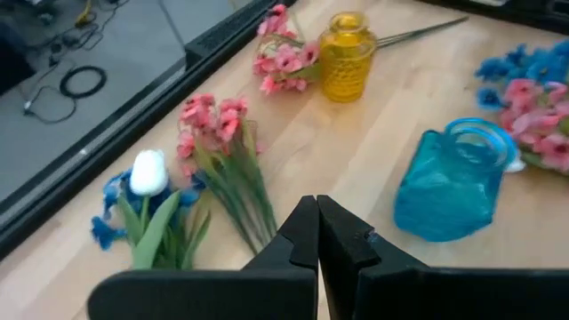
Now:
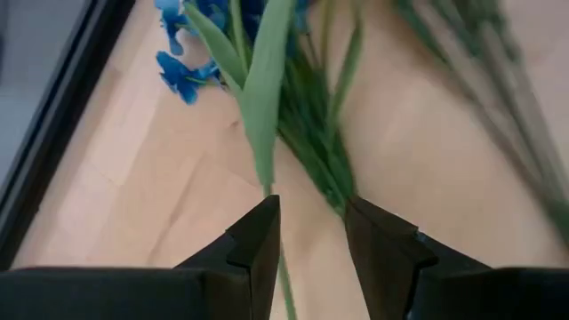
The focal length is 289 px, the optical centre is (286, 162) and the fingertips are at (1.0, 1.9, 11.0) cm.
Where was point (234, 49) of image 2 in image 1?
[139, 222]
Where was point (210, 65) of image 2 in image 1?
[125, 228]
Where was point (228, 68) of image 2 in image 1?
[131, 233]
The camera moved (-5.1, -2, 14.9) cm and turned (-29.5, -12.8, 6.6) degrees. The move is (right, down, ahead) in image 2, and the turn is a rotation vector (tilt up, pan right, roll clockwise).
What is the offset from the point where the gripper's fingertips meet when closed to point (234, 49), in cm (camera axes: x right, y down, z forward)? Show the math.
Same point in image 1: (139, 222)
Lens distortion: small, but the shift is too small to rely on once the turn is undone
Depth by eye: about 15.4 cm
Right of the camera = (x - centre x) * depth / focal length = (234 - 286) * 15.4 / 289 = -2.8 cm
Down from the camera = (y - centre y) * depth / focal length = (49 - 162) * 15.4 / 289 = -6.0 cm
Offset = (right, down, depth) - fingertips = (-2.8, -6.0, 15.4) - (1.0, 1.9, 11.0) = (-3.8, -7.9, 4.4) cm
Between the fingers? no
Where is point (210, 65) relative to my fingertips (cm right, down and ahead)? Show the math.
Same point in image 1: (125, 228)
Lens distortion: small
Corrected for the turn = (125, 228) rotated by (29.5, 12.8, -6.6) degrees = (201, 90)
Parallax in y = 90 - 65 = 25 px
Pixels from centre = 90 - 162 = -72 px
Depth = (focal length * move down - pixels from centre * move ahead) / parallax = (289 * (-2) - (-72) * 14.9) / 25 = (-578 - (-1072.8)) / 25 = 494.8 / 25 = 19.8 cm
Right of the camera = (x - centre x) * depth / focal length = (210 - 286) * 19.8 / 289 = -5.2 cm
Down from the camera = (y - centre y) * depth / focal length = (65 - 162) * 19.8 / 289 = -6.6 cm
Offset = (right, down, depth) - fingertips = (-5.2, -6.6, 19.8) - (1.0, 1.9, 11.0) = (-6.2, -8.5, 8.8) cm
Between the fingers? no
